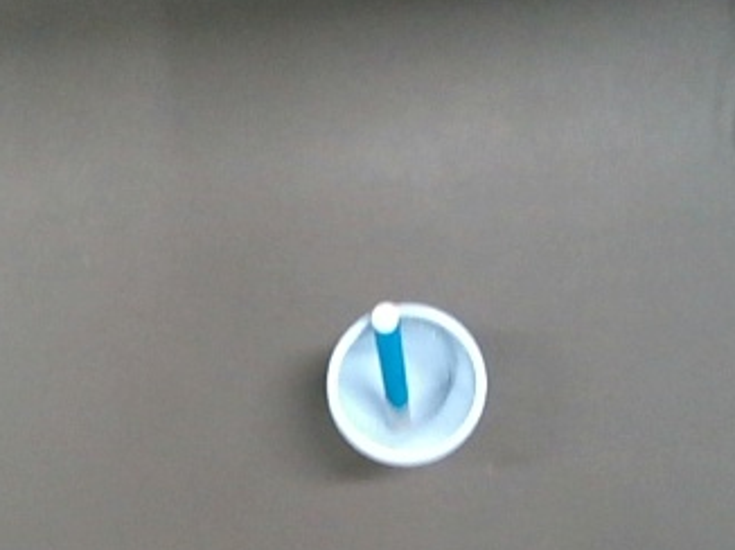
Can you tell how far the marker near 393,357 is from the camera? 510 millimetres
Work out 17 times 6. 102
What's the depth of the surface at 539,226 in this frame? 608 millimetres
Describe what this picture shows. A blurry view from above shows a white cup-like container on a grey surface with a blue and white marker-like object standing inside it.
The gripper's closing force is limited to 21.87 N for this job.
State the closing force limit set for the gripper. The closing force limit is 21.87 N.
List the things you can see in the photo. A round white container, a blue marker-like stick with a white end, and a plain grey surface.
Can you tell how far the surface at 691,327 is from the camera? 613 millimetres
